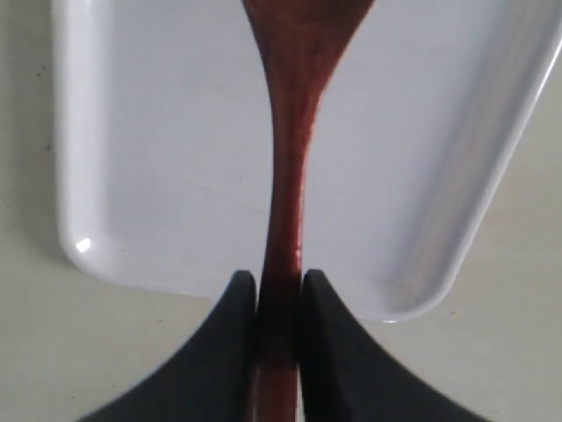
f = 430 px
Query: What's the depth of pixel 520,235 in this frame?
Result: Roughly 0.220 meters from the viewpoint.
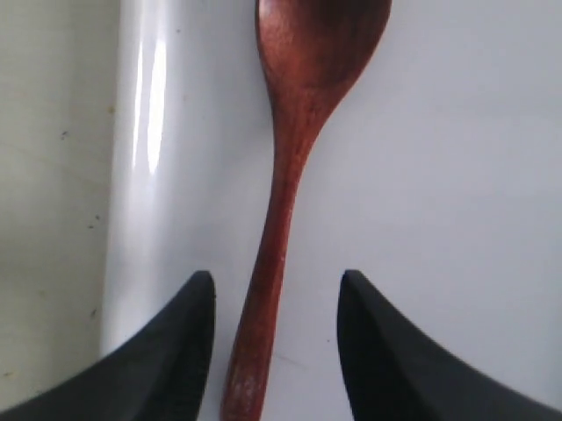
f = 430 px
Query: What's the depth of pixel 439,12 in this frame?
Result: Roughly 0.148 meters from the viewpoint.
